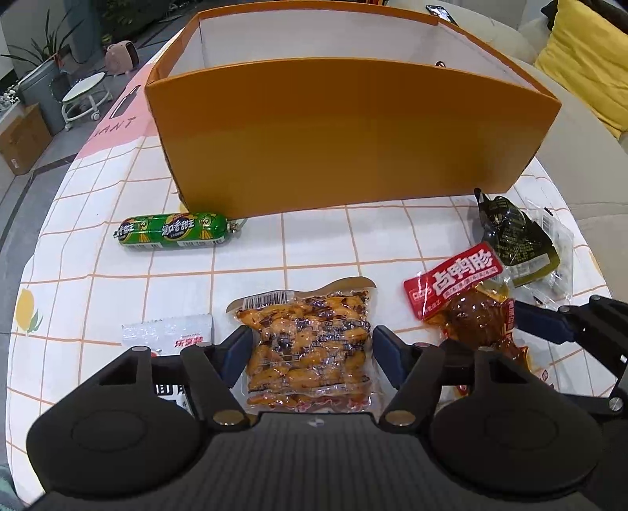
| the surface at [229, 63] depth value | 27 cm |
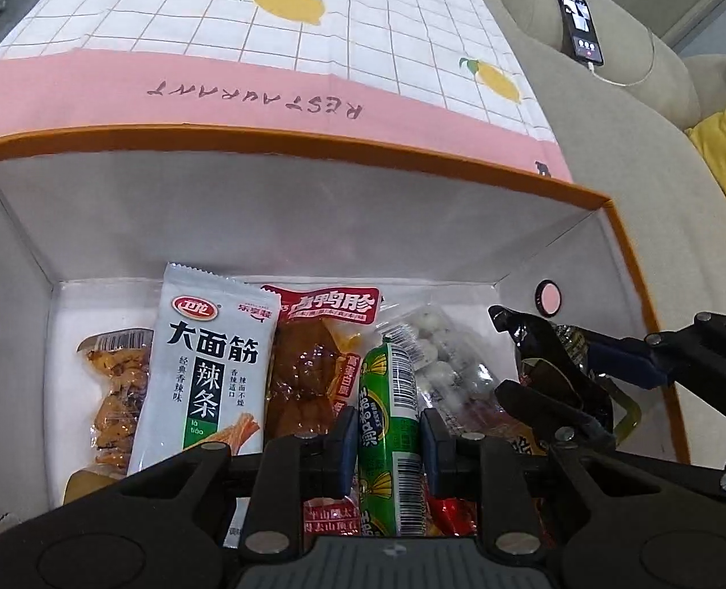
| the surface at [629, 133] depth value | 52 cm |
